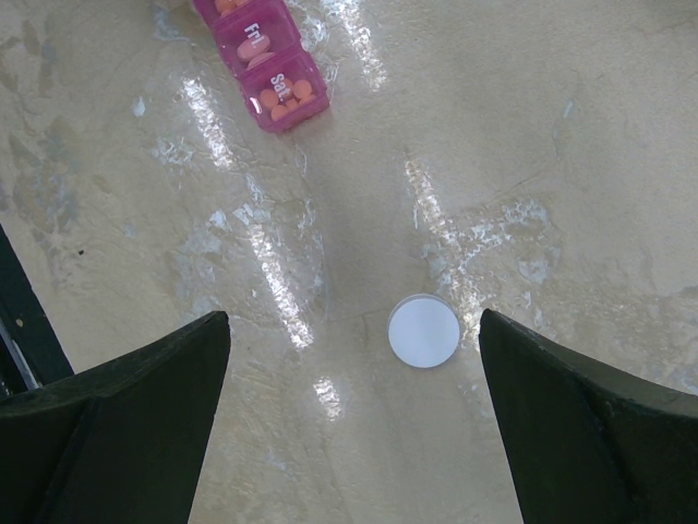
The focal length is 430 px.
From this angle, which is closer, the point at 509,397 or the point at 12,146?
the point at 509,397

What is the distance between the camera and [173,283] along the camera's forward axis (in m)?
0.250

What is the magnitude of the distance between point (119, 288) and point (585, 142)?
0.906ft

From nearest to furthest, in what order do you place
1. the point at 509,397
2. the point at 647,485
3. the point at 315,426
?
the point at 647,485
the point at 509,397
the point at 315,426

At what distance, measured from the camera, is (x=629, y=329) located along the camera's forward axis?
237mm

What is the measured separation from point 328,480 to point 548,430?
0.194m

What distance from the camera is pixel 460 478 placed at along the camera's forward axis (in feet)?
0.823

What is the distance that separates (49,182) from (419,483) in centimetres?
28.0

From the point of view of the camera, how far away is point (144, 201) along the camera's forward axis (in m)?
0.246

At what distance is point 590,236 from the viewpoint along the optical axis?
0.233 m

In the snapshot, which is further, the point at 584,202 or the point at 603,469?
the point at 584,202

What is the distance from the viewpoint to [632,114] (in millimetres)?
226

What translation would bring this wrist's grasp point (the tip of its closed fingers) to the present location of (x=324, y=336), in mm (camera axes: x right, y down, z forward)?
(-18, 21, 98)

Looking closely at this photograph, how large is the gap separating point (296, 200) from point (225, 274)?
0.195 feet

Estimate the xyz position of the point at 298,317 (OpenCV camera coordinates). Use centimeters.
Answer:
(-3.4, 2.8, 24.7)

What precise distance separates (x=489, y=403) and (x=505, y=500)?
0.061 m

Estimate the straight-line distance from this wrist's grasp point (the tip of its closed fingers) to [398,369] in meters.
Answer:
0.108

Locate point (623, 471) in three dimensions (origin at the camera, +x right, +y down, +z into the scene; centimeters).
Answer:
(4.2, 3.2, 6.8)

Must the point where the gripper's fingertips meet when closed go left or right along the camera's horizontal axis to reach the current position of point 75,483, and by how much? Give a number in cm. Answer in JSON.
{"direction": "left", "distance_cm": 4.5}

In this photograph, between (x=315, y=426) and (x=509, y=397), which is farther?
(x=315, y=426)

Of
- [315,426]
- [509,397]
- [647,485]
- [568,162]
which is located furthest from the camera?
[315,426]

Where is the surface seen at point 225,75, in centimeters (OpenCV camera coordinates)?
(-7.4, -10.7, 23.7)

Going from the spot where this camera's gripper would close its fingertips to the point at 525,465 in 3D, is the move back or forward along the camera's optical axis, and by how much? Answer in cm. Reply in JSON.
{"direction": "back", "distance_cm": 4.1}

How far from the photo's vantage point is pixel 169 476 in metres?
0.102

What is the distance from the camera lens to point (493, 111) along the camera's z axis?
230 millimetres

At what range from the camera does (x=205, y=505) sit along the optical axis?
0.262m

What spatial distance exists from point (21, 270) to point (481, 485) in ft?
0.993
